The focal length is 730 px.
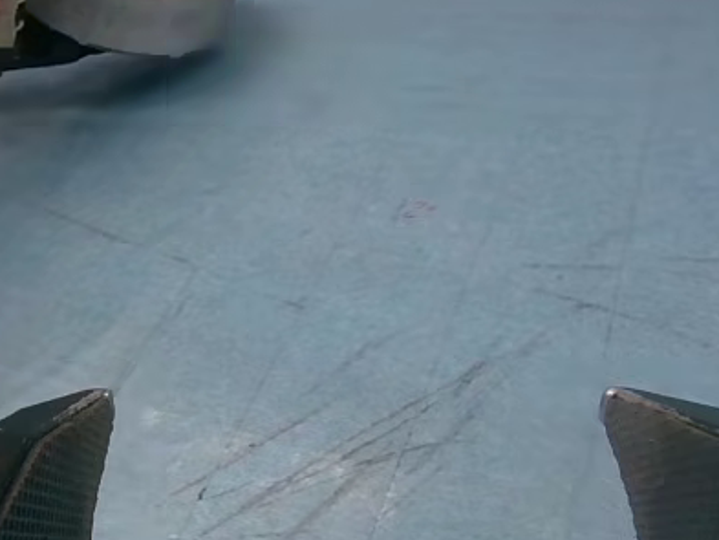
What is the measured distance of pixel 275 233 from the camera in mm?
215

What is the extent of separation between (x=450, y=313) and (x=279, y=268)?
0.050 meters

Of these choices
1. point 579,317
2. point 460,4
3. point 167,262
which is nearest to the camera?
point 579,317

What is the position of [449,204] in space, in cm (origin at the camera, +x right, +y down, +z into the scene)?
(2.5, -1.9, 21.7)

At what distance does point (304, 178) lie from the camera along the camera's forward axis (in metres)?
0.233

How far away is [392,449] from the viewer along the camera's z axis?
158mm

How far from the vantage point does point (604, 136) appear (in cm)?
23.3

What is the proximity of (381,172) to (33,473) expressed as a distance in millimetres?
173

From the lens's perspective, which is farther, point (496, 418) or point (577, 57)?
point (577, 57)

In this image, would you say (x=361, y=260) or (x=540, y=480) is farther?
(x=361, y=260)

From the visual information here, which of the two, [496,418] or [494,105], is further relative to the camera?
[494,105]

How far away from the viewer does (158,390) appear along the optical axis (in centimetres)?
17.4

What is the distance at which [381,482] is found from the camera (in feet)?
0.499

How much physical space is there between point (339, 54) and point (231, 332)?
0.145 m

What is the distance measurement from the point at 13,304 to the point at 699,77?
22.8cm

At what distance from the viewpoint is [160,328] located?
0.190 metres

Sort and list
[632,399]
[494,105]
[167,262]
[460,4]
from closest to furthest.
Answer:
[632,399] < [167,262] < [494,105] < [460,4]

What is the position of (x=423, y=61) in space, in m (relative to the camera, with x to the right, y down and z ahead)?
(0.023, -0.076, 0.278)

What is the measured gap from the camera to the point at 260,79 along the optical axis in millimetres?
283

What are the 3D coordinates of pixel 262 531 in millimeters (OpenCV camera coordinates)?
(-20, 54, 145)

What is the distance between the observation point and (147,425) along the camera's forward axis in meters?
0.167

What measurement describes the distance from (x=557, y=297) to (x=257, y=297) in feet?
0.252
